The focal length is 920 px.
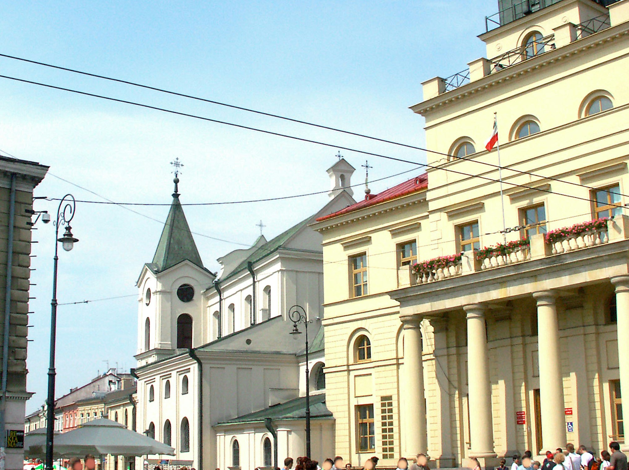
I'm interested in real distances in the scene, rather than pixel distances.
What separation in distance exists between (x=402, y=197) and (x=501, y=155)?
5.85 metres

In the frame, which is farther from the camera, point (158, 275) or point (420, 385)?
point (158, 275)

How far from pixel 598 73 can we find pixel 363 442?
64.1 ft

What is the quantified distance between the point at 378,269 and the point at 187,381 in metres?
18.7

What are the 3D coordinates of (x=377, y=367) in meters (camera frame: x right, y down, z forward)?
(2.87, 6.08, 42.35)

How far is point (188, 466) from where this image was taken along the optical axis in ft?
159

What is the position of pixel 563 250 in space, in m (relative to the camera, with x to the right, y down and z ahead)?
(8.82, 0.55, 33.07)

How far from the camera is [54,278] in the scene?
1062 inches

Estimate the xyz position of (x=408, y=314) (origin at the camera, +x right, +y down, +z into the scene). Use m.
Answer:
(3.86, 3.27, 38.24)

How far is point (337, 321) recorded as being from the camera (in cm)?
4477

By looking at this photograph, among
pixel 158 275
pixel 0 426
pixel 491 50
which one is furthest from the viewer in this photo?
pixel 158 275

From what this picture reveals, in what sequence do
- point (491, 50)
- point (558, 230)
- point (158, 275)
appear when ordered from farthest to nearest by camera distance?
point (158, 275)
point (491, 50)
point (558, 230)

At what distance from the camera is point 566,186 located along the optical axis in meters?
34.8

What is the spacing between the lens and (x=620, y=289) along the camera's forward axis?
30.9 m

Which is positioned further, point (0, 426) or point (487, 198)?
point (487, 198)

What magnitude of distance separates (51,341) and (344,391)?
1999cm

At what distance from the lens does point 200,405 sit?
2139 inches

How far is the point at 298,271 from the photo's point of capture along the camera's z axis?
59812mm

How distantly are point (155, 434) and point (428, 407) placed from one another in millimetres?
28193

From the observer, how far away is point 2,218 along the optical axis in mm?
29378

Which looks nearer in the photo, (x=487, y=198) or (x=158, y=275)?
(x=487, y=198)

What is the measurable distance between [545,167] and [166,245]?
39.9 meters

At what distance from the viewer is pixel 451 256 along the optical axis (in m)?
37.4
